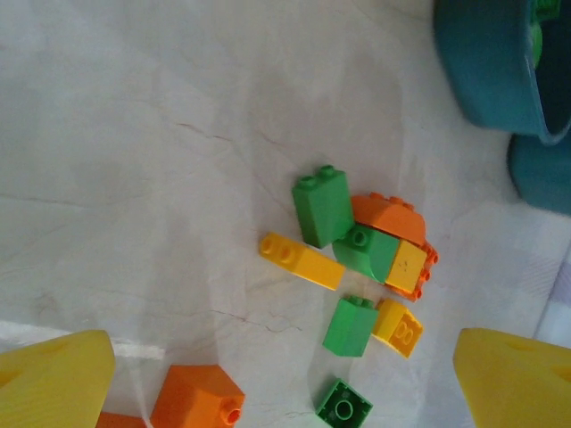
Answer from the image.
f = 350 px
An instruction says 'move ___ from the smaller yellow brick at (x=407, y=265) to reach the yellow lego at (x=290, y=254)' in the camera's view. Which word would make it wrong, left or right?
Right.
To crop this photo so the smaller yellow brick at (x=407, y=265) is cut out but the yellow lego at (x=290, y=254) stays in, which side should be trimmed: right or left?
Right.
